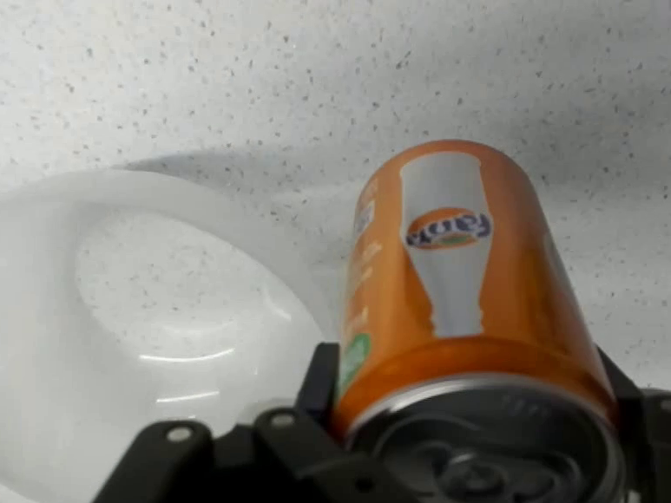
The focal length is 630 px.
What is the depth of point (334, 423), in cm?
13.2
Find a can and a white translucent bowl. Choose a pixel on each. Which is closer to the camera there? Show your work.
Can: pixel (476, 401), depth ~ 12.0 cm
White translucent bowl: pixel (108, 309), depth ~ 36.9 cm
Compare the depths: 12.0 < 36.9
Closer to the camera: can
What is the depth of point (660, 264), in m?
0.34
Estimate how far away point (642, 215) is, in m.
0.33
